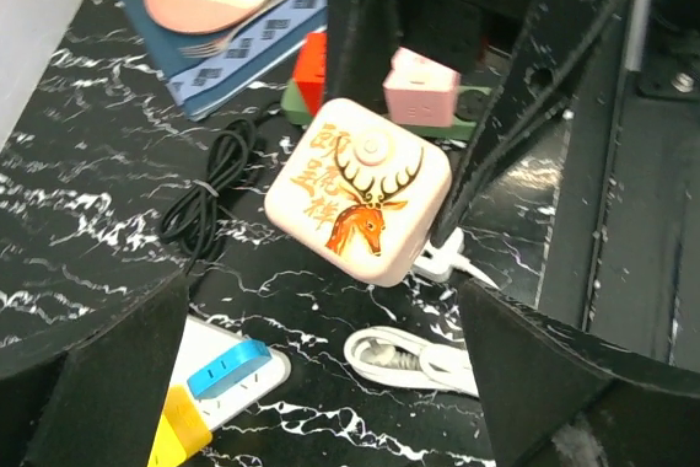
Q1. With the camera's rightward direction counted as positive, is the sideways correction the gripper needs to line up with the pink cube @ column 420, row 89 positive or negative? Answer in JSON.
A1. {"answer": "positive"}

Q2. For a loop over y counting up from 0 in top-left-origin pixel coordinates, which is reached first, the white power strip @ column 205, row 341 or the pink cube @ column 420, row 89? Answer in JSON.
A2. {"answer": "the pink cube"}

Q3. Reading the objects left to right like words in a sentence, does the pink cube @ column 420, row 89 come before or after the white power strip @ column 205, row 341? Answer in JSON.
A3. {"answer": "after"}

